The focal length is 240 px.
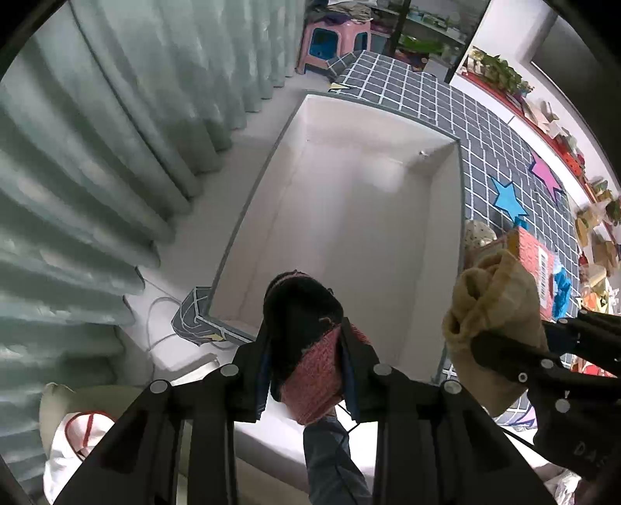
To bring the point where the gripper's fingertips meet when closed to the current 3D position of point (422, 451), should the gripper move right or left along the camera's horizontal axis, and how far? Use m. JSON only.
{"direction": "right", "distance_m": 0.030}

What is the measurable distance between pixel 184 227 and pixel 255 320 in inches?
30.34

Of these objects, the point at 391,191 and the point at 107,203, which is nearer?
the point at 391,191

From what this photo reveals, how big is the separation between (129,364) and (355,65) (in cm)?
125.0

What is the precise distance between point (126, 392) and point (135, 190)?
2.028 feet

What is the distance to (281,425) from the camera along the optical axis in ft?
2.257

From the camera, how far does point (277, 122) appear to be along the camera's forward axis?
103.4 cm

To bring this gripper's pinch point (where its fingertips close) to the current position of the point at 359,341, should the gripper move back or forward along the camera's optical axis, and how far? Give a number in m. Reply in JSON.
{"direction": "back", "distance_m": 0.037}

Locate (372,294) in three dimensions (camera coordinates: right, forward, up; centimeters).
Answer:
(8.0, 27.5, -3.5)

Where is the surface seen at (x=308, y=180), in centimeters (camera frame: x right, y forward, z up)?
(0.6, 31.3, 11.6)

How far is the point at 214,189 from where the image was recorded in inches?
36.03

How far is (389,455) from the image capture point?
0.042m

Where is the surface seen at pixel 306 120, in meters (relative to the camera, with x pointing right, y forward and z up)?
(0.002, 0.263, 0.184)

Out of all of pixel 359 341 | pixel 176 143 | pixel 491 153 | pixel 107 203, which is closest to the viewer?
pixel 359 341

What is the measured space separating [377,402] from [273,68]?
140.5 centimetres

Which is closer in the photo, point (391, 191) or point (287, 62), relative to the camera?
point (391, 191)

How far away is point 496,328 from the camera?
0.086 meters

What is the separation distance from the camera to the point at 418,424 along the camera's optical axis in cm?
5.0

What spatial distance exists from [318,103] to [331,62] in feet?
1.673

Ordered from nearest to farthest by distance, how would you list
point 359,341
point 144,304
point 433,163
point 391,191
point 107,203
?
point 359,341, point 433,163, point 391,191, point 107,203, point 144,304

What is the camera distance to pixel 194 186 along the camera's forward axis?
0.842 meters

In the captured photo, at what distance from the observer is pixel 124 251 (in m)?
0.624

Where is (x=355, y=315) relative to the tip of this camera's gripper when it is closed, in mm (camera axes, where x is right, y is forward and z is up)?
(59, 137, -23)

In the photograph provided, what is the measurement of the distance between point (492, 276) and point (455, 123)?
501 millimetres

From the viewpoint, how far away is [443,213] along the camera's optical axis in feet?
0.816

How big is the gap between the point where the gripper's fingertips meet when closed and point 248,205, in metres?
0.115

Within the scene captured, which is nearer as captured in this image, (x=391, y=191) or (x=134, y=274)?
(x=391, y=191)
